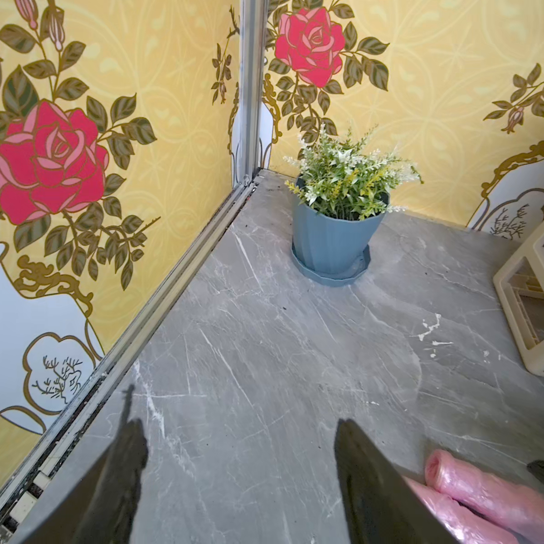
If a tool must reach the pink roll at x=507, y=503 from the side not facing the potted plant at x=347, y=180, is that right or left, from the camera's view?
Right.

Hauling the pink roll over to the potted plant, which side of the pink roll is the trailing side, right or left?
Right.

To crop the potted plant out of the photo while keeping the pink roll, which edge should you trim from: bottom or top?
Top.

